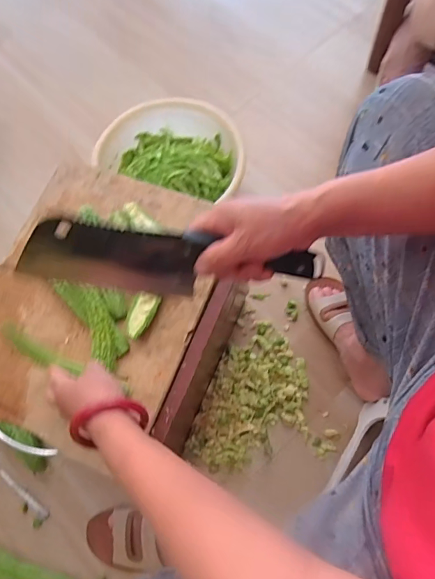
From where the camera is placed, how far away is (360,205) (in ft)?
1.171

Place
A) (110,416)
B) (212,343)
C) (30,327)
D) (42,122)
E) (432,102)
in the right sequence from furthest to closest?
(42,122) → (212,343) → (30,327) → (432,102) → (110,416)

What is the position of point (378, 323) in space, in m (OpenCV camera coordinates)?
(0.189, 0.042, 0.489)

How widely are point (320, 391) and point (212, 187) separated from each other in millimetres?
432

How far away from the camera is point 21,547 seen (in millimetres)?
628

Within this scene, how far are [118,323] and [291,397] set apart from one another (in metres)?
0.345

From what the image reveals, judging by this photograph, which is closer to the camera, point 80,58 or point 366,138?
point 366,138

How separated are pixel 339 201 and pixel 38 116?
0.918 metres

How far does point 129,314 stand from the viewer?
0.535 metres

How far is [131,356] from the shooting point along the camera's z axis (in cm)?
52.2

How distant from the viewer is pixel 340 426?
70.1 centimetres

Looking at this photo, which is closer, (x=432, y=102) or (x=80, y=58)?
(x=432, y=102)

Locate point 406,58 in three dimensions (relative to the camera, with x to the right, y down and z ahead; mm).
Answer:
(378, -456, 896)

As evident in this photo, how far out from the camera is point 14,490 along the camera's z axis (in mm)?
664

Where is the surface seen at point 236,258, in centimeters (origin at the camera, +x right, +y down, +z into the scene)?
(1.7, -2.6, 36.8)

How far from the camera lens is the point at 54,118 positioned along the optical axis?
1.015 meters

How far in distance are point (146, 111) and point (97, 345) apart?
556 mm

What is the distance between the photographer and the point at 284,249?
37.1 cm

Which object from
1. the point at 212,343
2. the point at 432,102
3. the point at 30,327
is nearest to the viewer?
the point at 432,102

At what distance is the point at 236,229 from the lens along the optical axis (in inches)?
14.18

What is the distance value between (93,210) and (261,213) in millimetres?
341

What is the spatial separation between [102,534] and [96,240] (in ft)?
1.662

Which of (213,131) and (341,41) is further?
(341,41)
